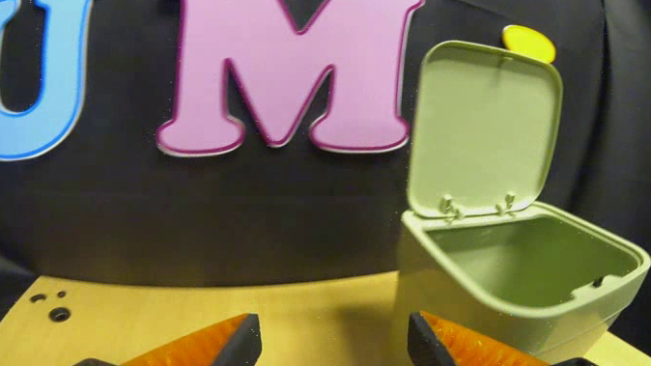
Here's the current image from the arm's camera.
the wooden desktop at x=308, y=318 depth from viewpoint - 49.3 centimetres.
camera range to point x=456, y=107 - 26.2 centimetres.
more distant: point x=583, y=127 or point x=80, y=106 - Point x=583, y=127.
Euclidean distance the wooden desktop at x=308, y=318 to point x=80, y=106 - 52.3 centimetres.
point x=512, y=332 camera range - 11.9 centimetres.
point x=456, y=107 / point x=268, y=4 distance - 26.9 centimetres.
